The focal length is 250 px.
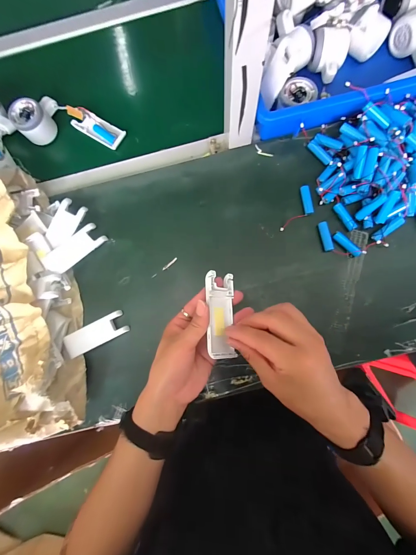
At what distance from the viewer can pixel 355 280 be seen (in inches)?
16.23

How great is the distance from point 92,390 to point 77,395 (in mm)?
22

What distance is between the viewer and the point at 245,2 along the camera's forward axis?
236 millimetres

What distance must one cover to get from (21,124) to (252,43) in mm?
419

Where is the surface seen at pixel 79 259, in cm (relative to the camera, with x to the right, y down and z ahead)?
(-22.4, -3.2, 43.7)

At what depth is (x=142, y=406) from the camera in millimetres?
298

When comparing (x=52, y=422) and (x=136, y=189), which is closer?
(x=52, y=422)

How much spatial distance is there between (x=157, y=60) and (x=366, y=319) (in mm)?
553

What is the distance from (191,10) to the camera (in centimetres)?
38.8

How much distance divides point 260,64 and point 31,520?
1.880 metres

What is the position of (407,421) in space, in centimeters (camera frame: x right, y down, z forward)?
(71.4, 51.6, 89.7)

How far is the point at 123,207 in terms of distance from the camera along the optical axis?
0.450m

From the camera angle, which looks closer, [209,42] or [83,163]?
[209,42]

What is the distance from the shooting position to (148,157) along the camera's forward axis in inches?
18.77

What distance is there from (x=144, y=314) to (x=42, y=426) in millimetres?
204

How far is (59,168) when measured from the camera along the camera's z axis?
1.791 ft

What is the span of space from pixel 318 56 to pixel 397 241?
13.62 inches

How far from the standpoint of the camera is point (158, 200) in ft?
1.482

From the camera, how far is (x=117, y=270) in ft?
1.448

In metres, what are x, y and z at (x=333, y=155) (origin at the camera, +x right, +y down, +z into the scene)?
(0.216, -0.210, 0.430)

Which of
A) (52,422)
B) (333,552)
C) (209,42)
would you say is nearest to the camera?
(333,552)

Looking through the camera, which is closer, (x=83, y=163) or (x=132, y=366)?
(x=132, y=366)

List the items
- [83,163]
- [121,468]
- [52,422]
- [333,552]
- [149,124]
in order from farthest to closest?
[83,163] > [149,124] > [52,422] > [121,468] > [333,552]
